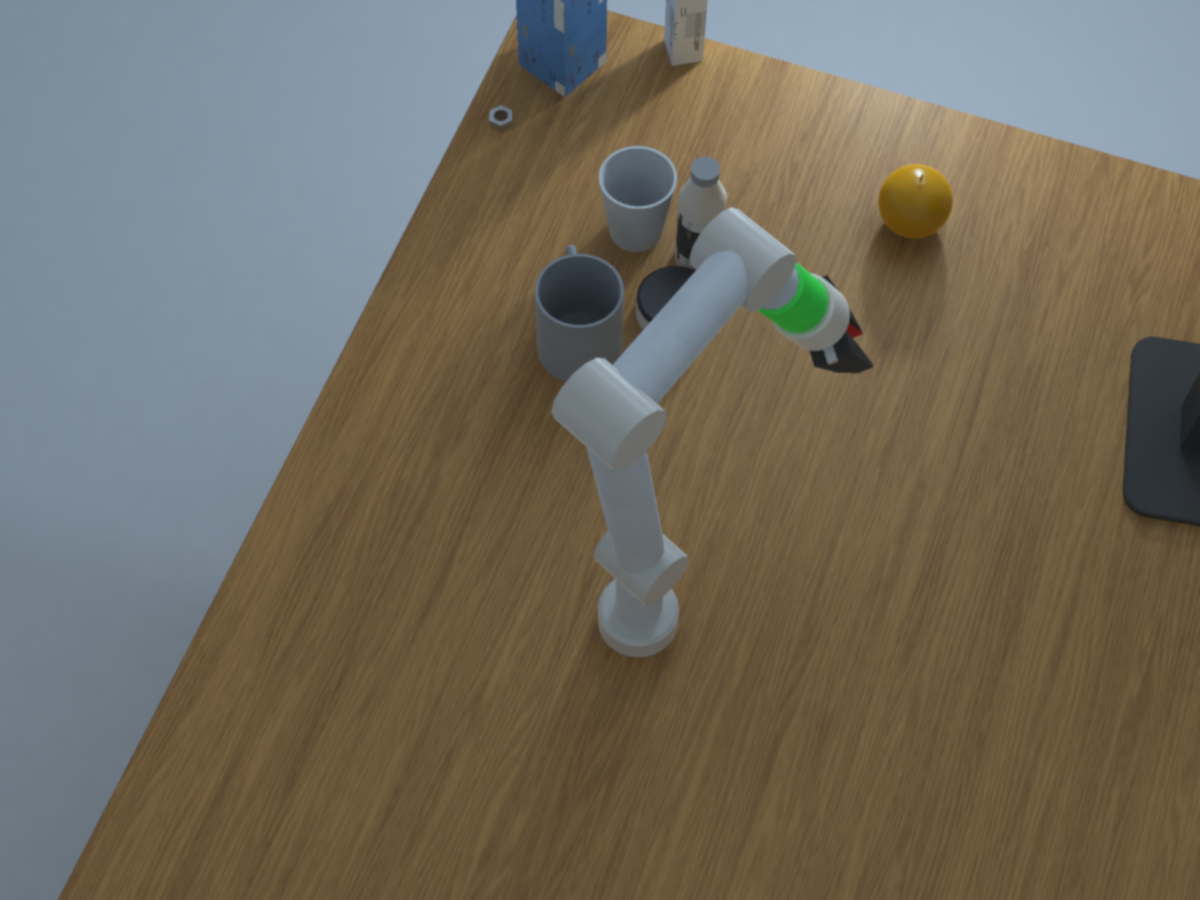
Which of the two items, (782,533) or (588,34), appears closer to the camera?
(782,533)

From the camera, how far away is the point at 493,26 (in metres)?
3.08

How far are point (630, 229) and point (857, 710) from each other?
0.58 m

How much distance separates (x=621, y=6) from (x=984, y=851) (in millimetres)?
1766

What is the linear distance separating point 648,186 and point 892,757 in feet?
2.26

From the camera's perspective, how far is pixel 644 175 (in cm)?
207.6

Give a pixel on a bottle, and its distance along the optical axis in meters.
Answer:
(698, 206), 1.976 meters

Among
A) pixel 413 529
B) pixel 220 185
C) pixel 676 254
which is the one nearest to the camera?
pixel 413 529

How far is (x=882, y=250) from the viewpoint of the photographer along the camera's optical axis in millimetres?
2100

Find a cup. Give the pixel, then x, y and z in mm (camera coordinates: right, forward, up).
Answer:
(637, 187), at (42, 2093, 291)

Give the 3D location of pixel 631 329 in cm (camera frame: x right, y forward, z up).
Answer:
(3.4, 204.7, 13.1)

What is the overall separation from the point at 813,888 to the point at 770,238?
614mm

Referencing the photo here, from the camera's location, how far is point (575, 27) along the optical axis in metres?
2.12

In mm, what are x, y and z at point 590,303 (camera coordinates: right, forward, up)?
(-10, 2035, 158)

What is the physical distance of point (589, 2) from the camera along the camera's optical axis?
6.919ft

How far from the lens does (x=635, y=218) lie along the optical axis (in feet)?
6.64

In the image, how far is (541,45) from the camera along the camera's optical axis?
2.16 meters

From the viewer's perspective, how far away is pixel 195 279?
9.297 ft

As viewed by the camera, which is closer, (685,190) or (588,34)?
(685,190)
